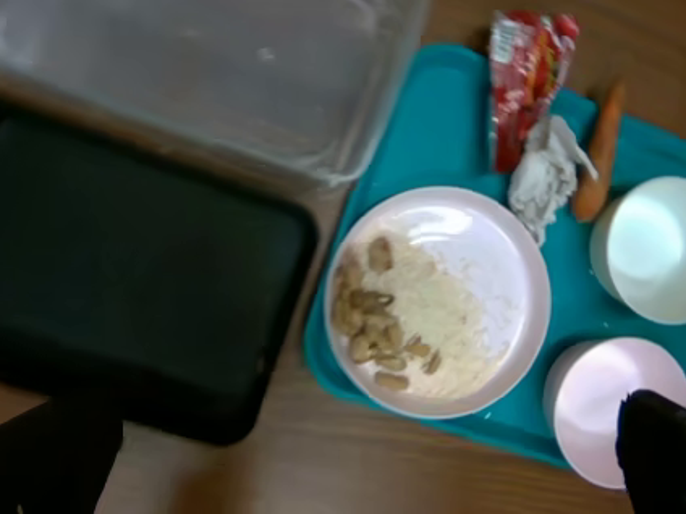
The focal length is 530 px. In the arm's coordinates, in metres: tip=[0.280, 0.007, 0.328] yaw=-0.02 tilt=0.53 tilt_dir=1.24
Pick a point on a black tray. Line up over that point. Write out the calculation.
Black tray: at (94, 270)
Going straight down, the gripper lands at: (295, 284)
Offset right in the image ≈ -0.153 m
Offset up in the image ≈ 0.010 m
Image right, in the arm's axes = (cos(yaw), sin(yaw)) = (cos(-0.02), sin(-0.02)) = (1.000, -0.020)
Image up, in the arm's axes = (-sin(yaw), cos(yaw)) = (0.020, 1.000)
Move = offset right × image right + offset up × image up = -0.153 × (1.000, -0.020) + 0.010 × (0.020, 1.000) = (-0.153, 0.013) m
Goal = tip + move = (0.280, 0.007) + (-0.153, 0.013) = (0.127, 0.020) m
Distance to move = √((-0.153)² + 0.013²) = 0.154 m
Lined up before the move (within 0.02 m)? 0.154 ≥ 0.02, so no
